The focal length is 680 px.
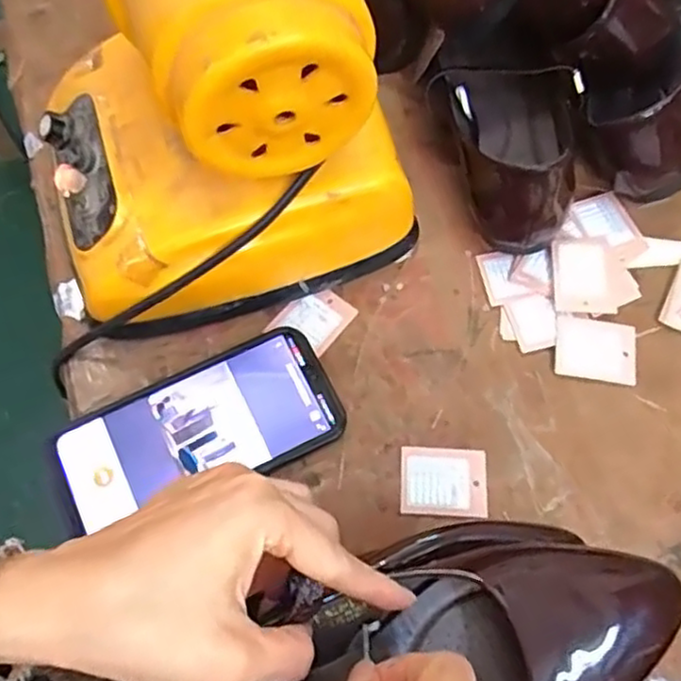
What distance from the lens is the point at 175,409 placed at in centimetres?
40.3

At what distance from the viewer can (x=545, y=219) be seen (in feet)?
1.44

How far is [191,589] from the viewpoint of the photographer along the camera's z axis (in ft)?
0.75

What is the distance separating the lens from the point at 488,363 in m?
0.43

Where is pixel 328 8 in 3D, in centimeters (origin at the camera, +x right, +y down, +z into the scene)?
(-0.5, -14.1, 28.9)

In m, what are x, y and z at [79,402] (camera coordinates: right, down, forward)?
(-0.159, 0.038, 0.416)

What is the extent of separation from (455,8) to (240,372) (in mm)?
254

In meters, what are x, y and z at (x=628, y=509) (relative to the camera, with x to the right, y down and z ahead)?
(0.167, 0.098, 0.393)

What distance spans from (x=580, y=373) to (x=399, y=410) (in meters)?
0.12

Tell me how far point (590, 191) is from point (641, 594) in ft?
0.94

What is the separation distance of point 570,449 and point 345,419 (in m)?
0.14

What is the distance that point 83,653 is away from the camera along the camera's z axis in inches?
8.80

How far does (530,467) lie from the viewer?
40.3 cm

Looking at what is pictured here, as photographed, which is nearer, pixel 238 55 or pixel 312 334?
pixel 238 55

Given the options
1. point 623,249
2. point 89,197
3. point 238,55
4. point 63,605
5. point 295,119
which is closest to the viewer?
point 63,605

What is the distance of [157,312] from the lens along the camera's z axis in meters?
0.40

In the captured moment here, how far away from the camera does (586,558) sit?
0.29 metres

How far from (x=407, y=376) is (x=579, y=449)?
0.11 m

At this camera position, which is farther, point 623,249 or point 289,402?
point 623,249

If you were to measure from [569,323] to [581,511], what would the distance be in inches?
4.56

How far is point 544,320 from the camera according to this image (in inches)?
17.04

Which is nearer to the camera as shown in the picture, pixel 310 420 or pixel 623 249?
pixel 310 420

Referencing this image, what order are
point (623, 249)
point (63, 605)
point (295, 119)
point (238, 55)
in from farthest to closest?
point (623, 249), point (295, 119), point (238, 55), point (63, 605)
